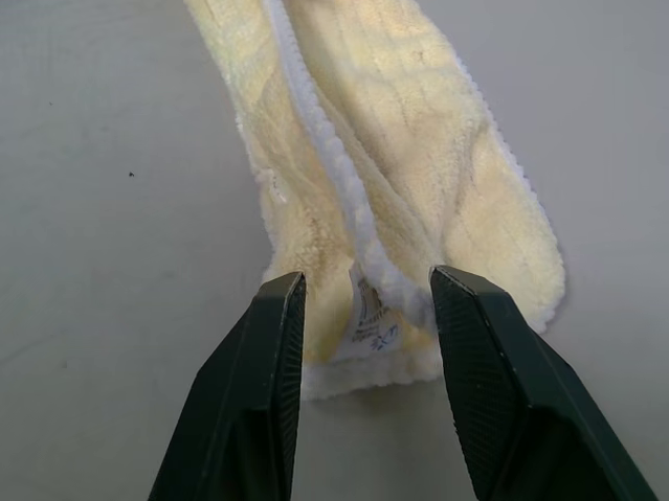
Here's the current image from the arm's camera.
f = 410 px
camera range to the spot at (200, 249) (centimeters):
14.2
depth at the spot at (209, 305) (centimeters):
13.0
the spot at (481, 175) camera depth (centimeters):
14.3
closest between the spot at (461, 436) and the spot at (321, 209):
spot at (461, 436)
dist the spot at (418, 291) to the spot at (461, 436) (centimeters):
3.0
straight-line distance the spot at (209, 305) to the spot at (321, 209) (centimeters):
4.9
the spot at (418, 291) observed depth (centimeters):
9.0
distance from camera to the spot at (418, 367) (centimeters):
10.4
